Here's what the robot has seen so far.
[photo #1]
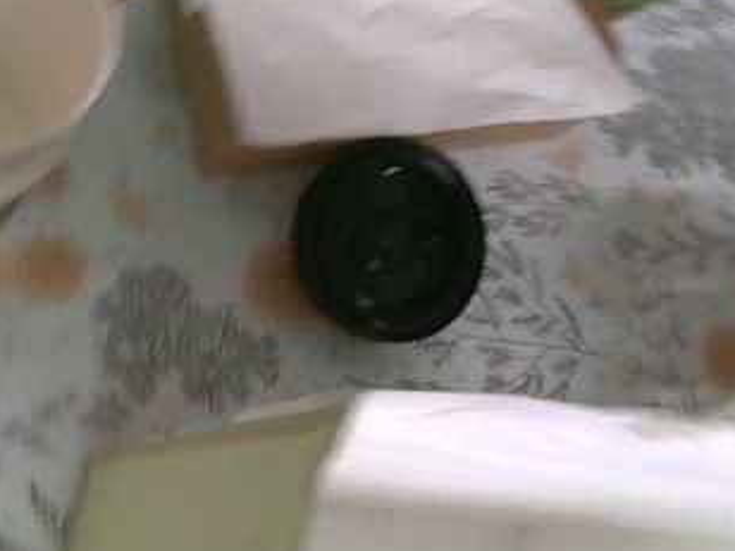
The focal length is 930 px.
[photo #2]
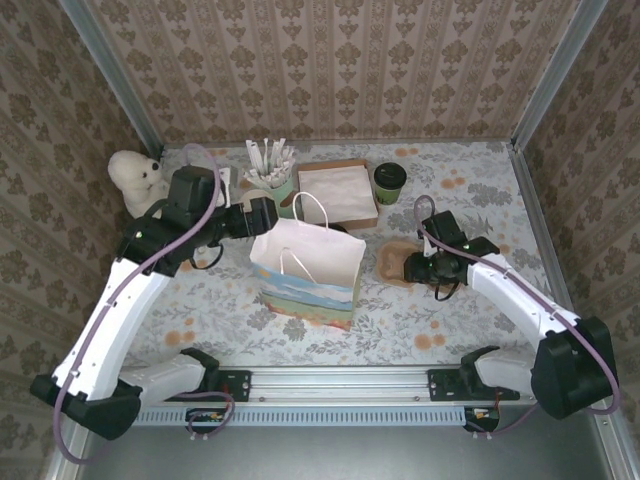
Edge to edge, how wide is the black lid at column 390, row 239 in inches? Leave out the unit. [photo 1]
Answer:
3.6
